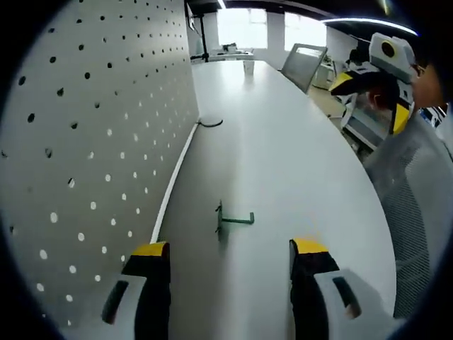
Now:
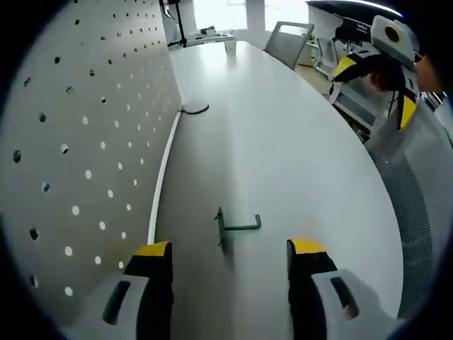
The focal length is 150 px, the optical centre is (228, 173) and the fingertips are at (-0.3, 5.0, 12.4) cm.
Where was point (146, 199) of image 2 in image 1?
[155, 205]
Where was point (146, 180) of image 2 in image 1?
[156, 189]
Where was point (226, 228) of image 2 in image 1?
[223, 219]
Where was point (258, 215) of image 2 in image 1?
[253, 213]
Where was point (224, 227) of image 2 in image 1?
[221, 218]
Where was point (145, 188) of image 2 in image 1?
[155, 196]
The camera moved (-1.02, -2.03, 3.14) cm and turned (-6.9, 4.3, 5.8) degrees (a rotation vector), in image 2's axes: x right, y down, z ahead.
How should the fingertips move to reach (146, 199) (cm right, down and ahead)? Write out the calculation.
Same point in image 1: (155, 205)
Lens distortion: too large to triangulate
Depth ≈ 14.3 cm
Right of the camera ≈ -8.8 cm
Down from the camera ≈ 2.8 cm
Offset = (right, down, depth) - fingertips = (-8.8, 2.8, 14.3) - (-0.3, 5.0, 12.4) = (-8.5, -2.2, 1.9) cm
Between the fingers? no
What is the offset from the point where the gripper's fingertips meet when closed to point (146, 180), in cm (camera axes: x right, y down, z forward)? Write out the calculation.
Same point in image 1: (156, 189)
Lens distortion: too large to triangulate
Depth ≈ 14.6 cm
Right of the camera ≈ -9.0 cm
Down from the camera ≈ 0.8 cm
Offset = (right, down, depth) - fingertips = (-9.0, 0.8, 14.6) - (-0.3, 5.0, 12.4) = (-8.7, -4.2, 2.2) cm
Between the fingers? no
